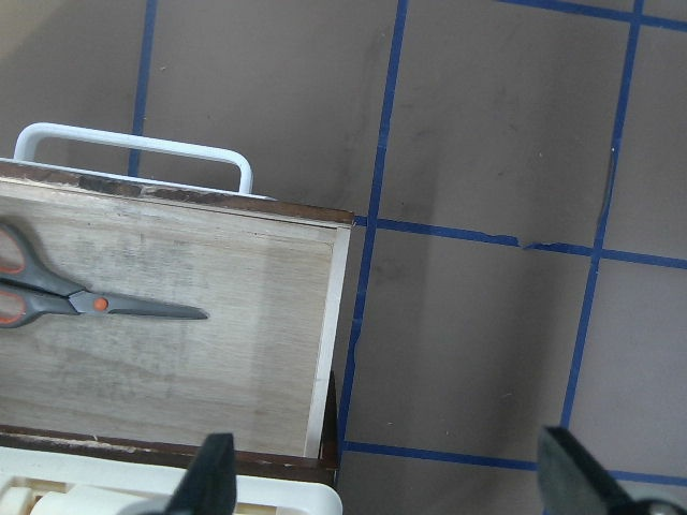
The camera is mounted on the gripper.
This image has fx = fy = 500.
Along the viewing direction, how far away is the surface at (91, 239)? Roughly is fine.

Relative to the camera, the surface at (91, 239) sits at a depth of 386 mm.

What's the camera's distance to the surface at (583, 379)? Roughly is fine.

In this image, the depth of the surface at (583, 379) is roughly 531 mm.

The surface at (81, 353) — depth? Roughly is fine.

Seen from the camera, the surface at (81, 353) lies at a depth of 385 mm.

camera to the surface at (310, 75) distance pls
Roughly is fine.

From the viewpoint of this photo, the surface at (310, 75) is 492 mm away.

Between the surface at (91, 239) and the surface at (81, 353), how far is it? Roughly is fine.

The distance from the surface at (81, 353) to the surface at (91, 239) is 89 mm.

